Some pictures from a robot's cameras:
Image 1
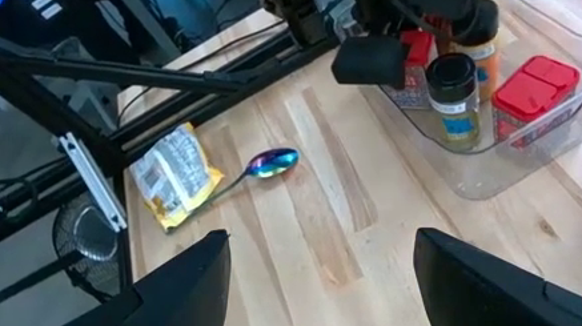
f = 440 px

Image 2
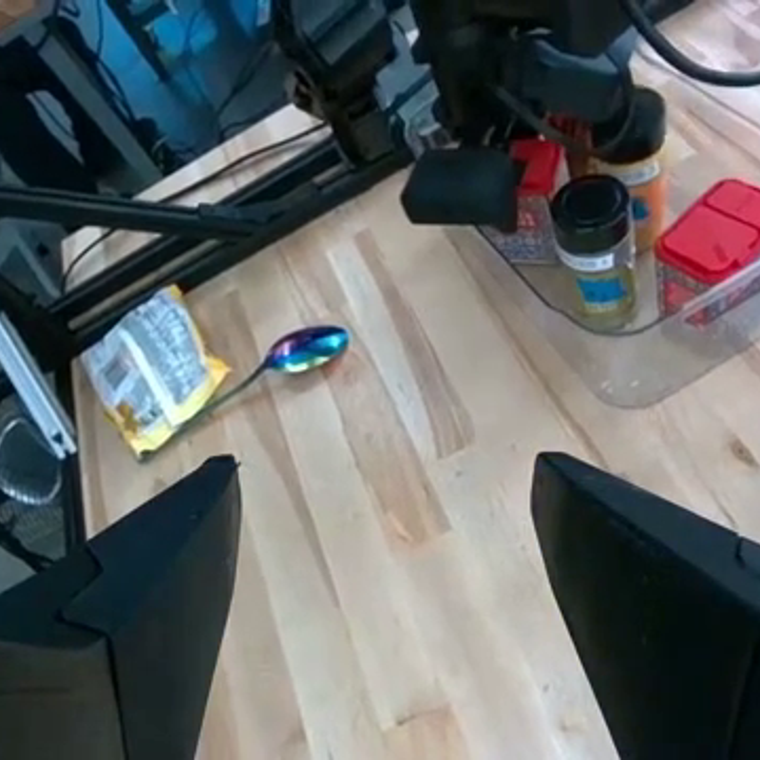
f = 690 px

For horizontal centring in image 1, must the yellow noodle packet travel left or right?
right

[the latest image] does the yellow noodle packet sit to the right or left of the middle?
left

